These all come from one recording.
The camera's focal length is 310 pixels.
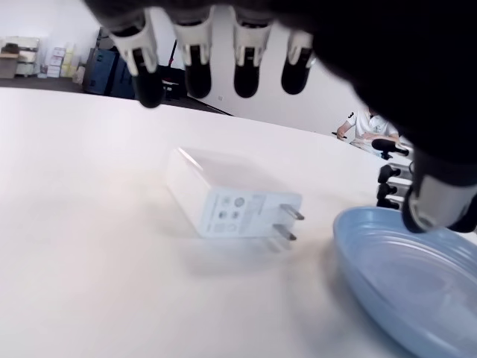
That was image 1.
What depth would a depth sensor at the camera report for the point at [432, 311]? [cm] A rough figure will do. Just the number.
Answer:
13
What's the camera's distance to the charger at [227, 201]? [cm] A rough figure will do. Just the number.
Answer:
14
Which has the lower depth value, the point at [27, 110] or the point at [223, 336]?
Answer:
point at [223, 336]
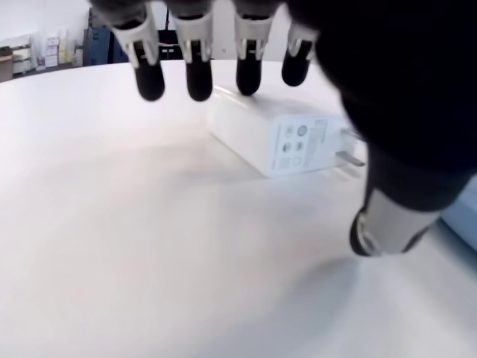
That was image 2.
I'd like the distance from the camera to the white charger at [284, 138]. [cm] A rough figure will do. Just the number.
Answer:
13
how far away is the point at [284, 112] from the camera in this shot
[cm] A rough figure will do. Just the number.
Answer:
13
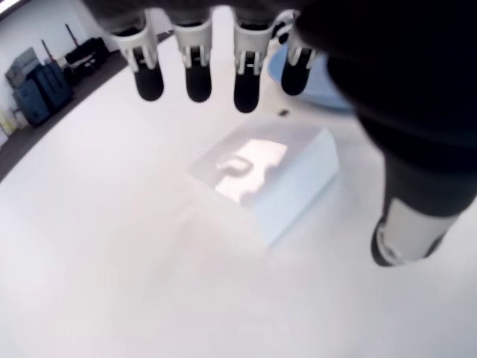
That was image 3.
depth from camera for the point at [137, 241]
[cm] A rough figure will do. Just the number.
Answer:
19
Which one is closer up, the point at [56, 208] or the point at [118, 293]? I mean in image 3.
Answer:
point at [118, 293]
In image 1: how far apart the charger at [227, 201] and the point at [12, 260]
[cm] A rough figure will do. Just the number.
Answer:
10
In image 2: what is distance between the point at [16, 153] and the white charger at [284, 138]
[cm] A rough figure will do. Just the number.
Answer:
14
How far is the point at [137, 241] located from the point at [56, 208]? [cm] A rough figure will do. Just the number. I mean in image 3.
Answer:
14
